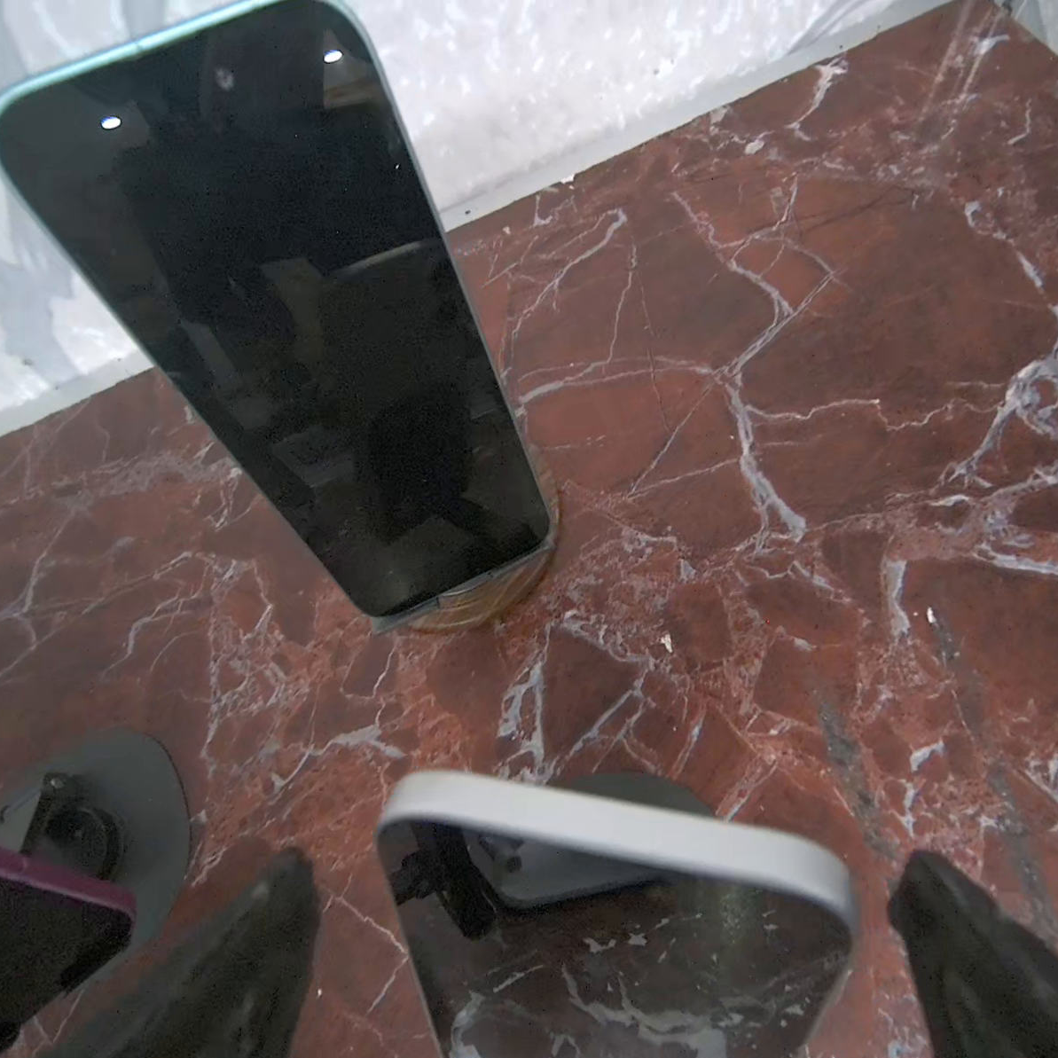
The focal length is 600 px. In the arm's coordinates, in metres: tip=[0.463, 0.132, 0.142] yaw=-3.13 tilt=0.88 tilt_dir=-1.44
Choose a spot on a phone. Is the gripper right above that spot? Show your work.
Phone: pixel (209, 157)
Where the gripper would land: (643, 841)
Offset right in the picture: about -0.071 m
Offset up in the picture: about 0.119 m
Picture right, in the arm's axes = (cos(yaw), sin(yaw)) = (cos(-3.13), sin(-3.13)) = (-1.000, -0.012)
Picture up, in the arm's axes = (-sin(yaw), cos(yaw)) = (0.012, -1.000)
Move = offset right * picture right + offset up * picture up = -0.071 * (-1.000, -0.012) + 0.119 * (0.012, -1.000) = (0.072, -0.118) m
New position = tip + move = (0.463, 0.132) + (0.072, -0.118) = (0.535, 0.014) m
Length of the move = sqrt(0.072^2 + (-0.118)^2) = 0.138 m
Lined up (within 0.02 m)? 0.138 >= 0.02, so no
